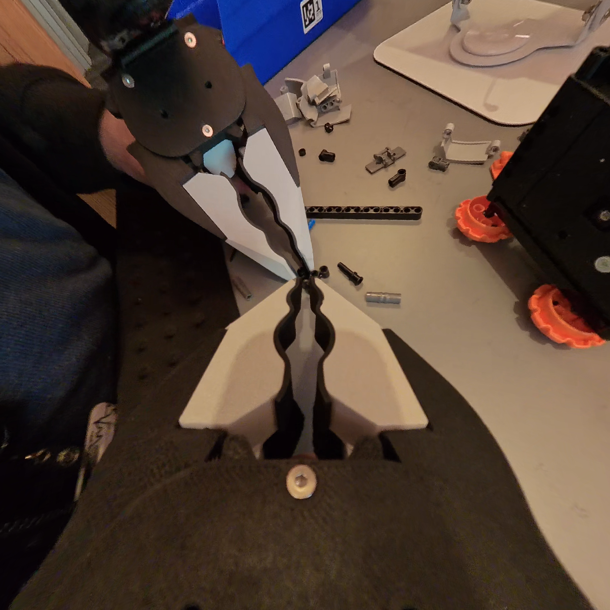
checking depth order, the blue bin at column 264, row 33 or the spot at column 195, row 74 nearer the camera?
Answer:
the spot at column 195, row 74
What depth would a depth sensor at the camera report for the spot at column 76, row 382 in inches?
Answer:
6.1 inches
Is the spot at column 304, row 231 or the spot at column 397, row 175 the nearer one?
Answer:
the spot at column 304, row 231
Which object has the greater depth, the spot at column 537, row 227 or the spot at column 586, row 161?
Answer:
the spot at column 537, row 227
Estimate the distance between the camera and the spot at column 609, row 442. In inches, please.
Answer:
5.2 inches
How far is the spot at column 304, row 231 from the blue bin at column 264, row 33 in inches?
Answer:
12.2 inches
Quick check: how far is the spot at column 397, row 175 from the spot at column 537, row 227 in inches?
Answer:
4.7 inches
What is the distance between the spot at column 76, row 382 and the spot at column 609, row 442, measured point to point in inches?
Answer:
11.7 inches
